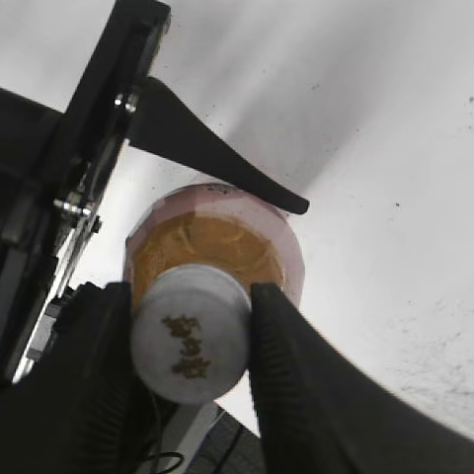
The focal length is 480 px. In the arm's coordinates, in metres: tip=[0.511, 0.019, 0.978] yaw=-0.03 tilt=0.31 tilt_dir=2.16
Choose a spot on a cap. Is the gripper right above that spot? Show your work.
Cap: pixel (191, 331)
Going straight down, the gripper lands at: (193, 320)
Error right in the picture ≈ 0.001 m
Error up in the picture ≈ 0.002 m
Picture right, in the arm's axes = (cos(yaw), sin(yaw)) = (cos(-0.03), sin(-0.03)) = (1.000, -0.030)
Picture up, in the arm's axes = (-sin(yaw), cos(yaw)) = (0.030, 1.000)
Move = error right × picture right + error up × picture up = 0.001 × (1.000, -0.030) + 0.002 × (0.030, 1.000) = (0.001, 0.002) m
New position = tip + move = (0.511, 0.019) + (0.001, 0.002) = (0.512, 0.021) m
Distance to move = √(0.001² + 0.002²) = 0.002 m
Lined up (within 0.02 m)? 0.002 < 0.02, so yes
